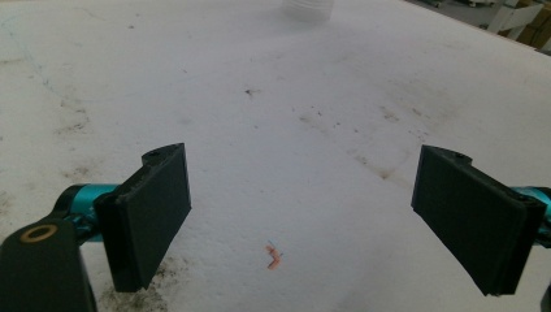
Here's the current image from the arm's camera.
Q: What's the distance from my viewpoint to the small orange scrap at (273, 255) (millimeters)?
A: ~129 mm
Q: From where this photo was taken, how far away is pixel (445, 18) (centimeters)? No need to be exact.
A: ~52 cm
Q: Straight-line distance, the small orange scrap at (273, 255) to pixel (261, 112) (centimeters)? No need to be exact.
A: ~11 cm
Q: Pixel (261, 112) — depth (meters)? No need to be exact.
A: ~0.21 m
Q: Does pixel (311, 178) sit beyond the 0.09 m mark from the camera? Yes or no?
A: Yes
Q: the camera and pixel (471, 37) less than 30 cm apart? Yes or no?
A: No
